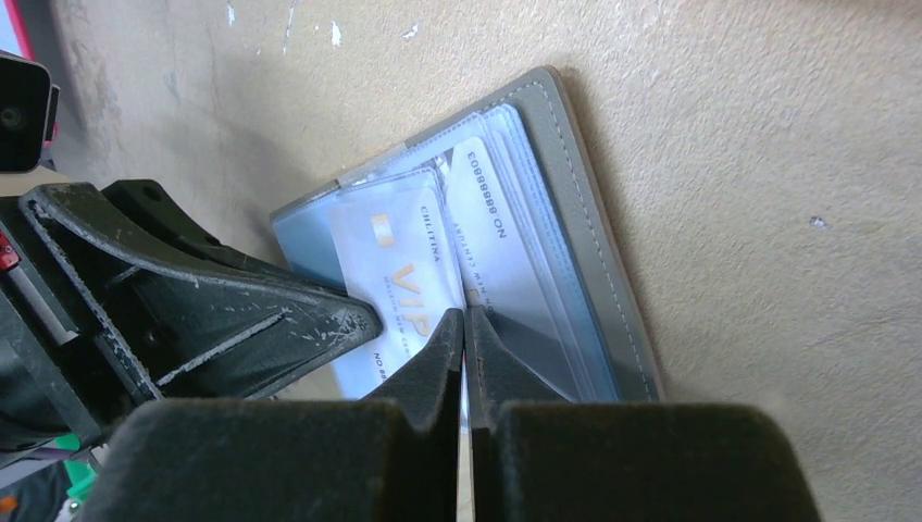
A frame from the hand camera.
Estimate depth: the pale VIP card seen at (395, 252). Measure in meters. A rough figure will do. 0.16 m
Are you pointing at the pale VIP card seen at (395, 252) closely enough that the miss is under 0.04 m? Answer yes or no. Yes
